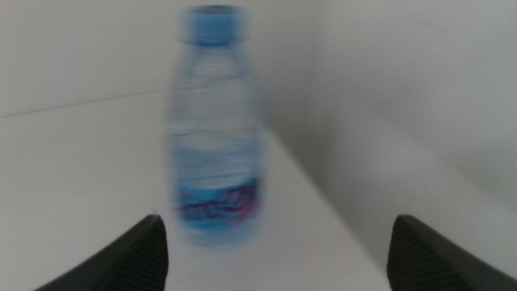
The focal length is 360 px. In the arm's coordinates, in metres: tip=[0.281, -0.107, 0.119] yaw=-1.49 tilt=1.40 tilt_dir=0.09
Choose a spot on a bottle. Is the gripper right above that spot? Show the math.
Bottle: at (208, 88)
Where the gripper would land: below the image
Error right in the image: about -0.037 m
Error up in the image: about 0.127 m
Image right, in the arm's axes = (cos(yaw), sin(yaw)) = (cos(-1.49), sin(-1.49)) = (0.081, -0.997)
Image up, in the arm's axes = (-sin(yaw), cos(yaw)) = (0.997, 0.081)
Move = error right * image right + error up * image up = -0.037 * (0.081, -0.997) + 0.127 * (0.997, 0.081) = (0.124, 0.047) m
New position = tip + move = (0.281, -0.107) + (0.124, 0.047) = (0.405, -0.060) m
Length of the move = sqrt(0.124^2 + 0.047^2) = 0.133 m
Lined up (within 0.02 m)? 0.133 >= 0.02, so no
